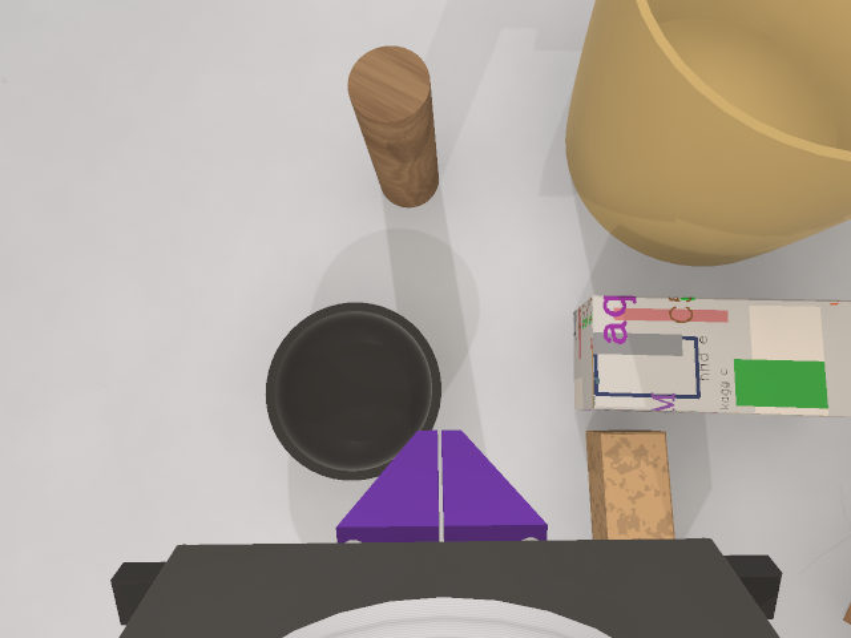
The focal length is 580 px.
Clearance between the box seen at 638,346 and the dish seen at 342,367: 0.053 m
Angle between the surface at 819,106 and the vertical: 90 degrees
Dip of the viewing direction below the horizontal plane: 80 degrees
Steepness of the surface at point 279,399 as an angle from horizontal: 78 degrees
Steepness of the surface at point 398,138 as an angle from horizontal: 90 degrees
